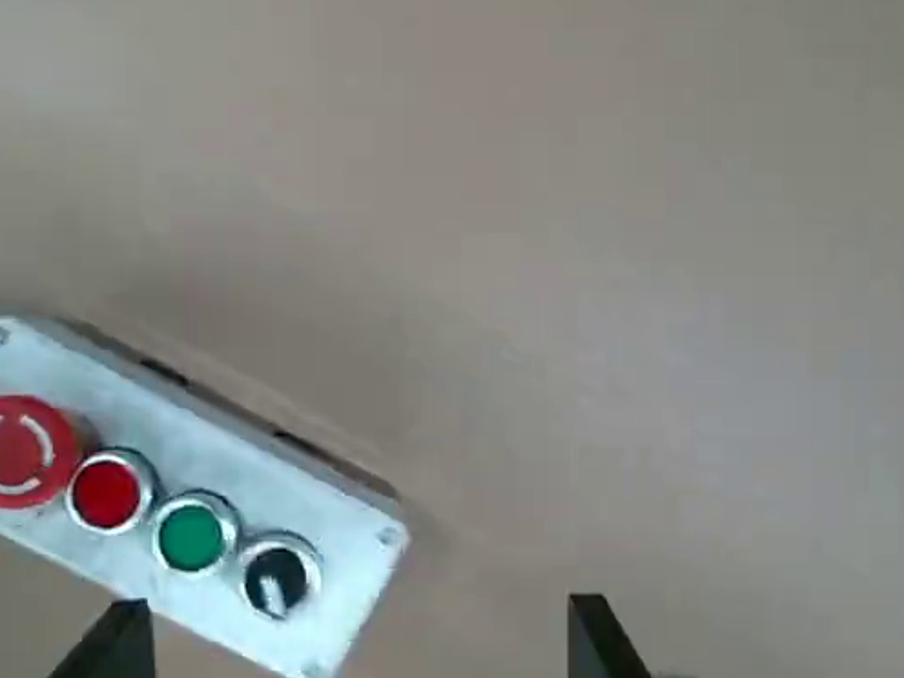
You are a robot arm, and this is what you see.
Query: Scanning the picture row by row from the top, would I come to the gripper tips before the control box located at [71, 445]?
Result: no
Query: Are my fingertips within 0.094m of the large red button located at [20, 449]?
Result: no
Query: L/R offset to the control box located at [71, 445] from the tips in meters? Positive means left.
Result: 0.106
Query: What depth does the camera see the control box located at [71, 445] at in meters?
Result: 0.240
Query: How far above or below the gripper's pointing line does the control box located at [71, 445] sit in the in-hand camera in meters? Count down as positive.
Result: -0.013
